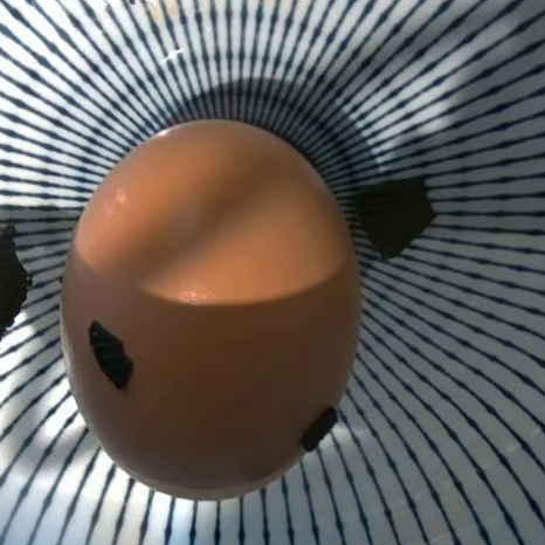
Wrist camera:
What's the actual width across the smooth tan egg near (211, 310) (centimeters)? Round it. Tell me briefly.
The width of the smooth tan egg near (211, 310) is 4 cm.
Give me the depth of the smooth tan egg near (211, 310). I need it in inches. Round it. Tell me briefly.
Measured from the camera, the smooth tan egg near (211, 310) is 4 in away.
